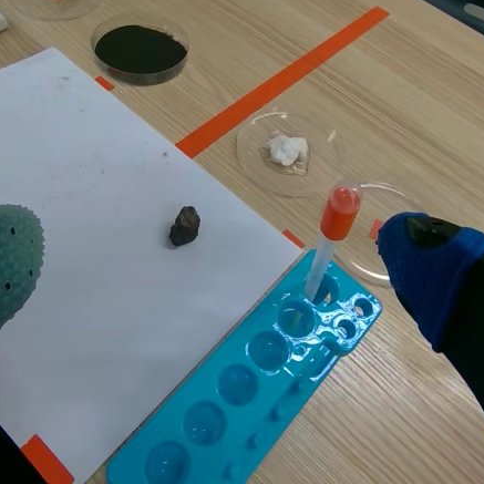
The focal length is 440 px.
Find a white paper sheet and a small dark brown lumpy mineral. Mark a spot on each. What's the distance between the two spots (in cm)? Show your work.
White paper sheet: pixel (124, 312), depth ≈ 29.0 cm
Small dark brown lumpy mineral: pixel (185, 229), depth ≈ 30.9 cm
Gap across the image ≈ 6.7 cm
Depth gap = 30.9 − 29.0 = 1.9 cm
Distance = √(gap across the image² + depth gap²) = √(6.7² + 1.9²) = 7.0 cm
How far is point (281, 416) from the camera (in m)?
0.262
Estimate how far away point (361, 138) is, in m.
0.403
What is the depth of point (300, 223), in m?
0.348
